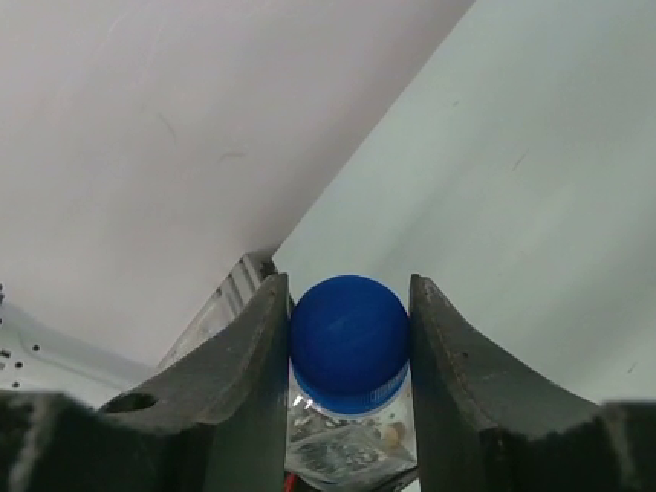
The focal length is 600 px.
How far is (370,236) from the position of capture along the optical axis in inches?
28.94

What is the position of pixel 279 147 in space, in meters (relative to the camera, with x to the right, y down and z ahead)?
(-0.069, -0.140, 0.848)

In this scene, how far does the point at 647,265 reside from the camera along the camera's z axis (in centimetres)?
47.0

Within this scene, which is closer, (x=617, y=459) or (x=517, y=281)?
(x=617, y=459)

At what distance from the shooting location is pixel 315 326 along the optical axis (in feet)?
0.435

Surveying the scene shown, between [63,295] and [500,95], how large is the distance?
0.645m

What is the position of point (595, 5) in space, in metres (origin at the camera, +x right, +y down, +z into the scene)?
(0.286, -0.258, 0.612)

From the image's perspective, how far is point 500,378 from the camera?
0.083 metres

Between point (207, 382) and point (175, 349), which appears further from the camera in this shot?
point (175, 349)

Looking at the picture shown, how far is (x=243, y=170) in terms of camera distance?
84.9 centimetres

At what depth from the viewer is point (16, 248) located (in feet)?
2.604

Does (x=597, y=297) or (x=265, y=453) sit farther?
(x=597, y=297)

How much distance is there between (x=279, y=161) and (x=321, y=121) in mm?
84

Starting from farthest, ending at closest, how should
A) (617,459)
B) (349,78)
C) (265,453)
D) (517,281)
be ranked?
(349,78)
(517,281)
(265,453)
(617,459)

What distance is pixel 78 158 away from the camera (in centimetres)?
75.7

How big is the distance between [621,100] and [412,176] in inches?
10.05

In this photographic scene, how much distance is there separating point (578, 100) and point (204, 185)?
0.501 meters

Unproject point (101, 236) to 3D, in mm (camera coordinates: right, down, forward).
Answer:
(-307, -14, 828)

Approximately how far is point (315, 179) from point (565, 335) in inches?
19.22

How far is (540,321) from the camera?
522mm

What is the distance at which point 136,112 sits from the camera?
0.750 metres

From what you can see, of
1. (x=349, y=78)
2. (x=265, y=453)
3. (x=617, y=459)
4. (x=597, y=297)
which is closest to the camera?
(x=617, y=459)

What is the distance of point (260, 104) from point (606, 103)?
0.438m
